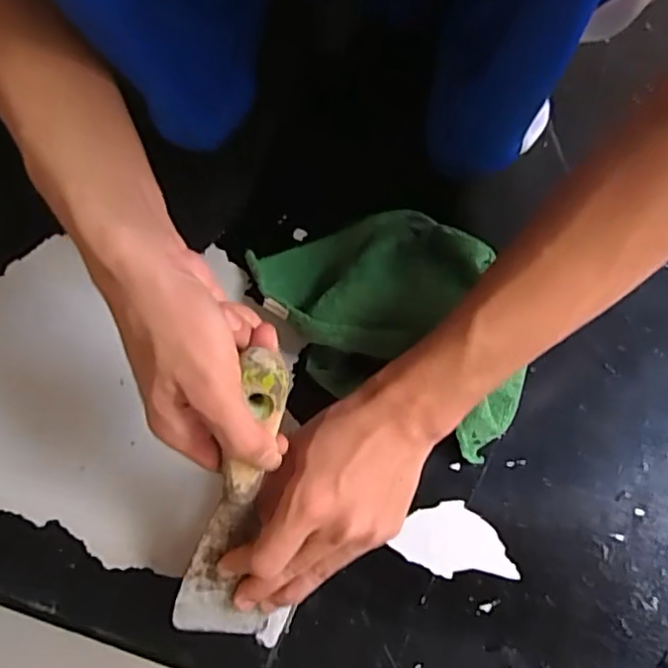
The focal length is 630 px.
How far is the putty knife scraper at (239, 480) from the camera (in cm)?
36.2
